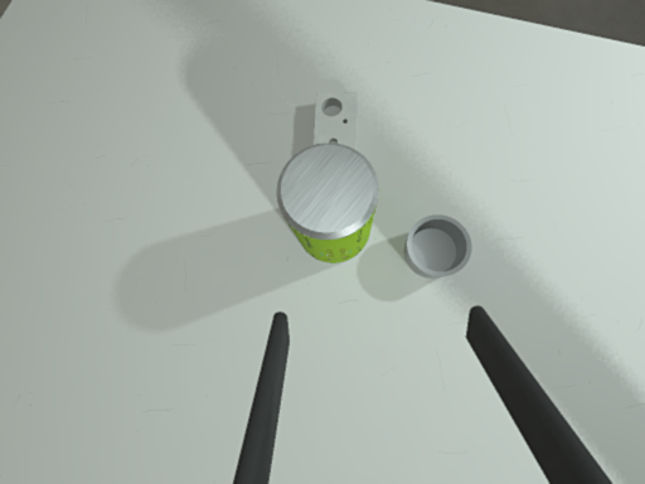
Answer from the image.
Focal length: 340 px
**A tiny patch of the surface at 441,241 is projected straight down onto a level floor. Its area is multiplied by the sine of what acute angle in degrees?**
89

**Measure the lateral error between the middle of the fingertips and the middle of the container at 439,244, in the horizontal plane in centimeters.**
9.9

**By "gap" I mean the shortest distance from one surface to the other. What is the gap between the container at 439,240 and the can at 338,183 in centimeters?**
3.3

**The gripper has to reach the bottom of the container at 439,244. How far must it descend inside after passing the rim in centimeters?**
2.6

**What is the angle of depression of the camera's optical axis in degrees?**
76

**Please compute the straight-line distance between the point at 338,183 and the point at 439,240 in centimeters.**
13.9

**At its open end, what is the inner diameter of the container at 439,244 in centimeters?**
4.8

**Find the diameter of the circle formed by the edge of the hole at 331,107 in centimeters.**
2.2

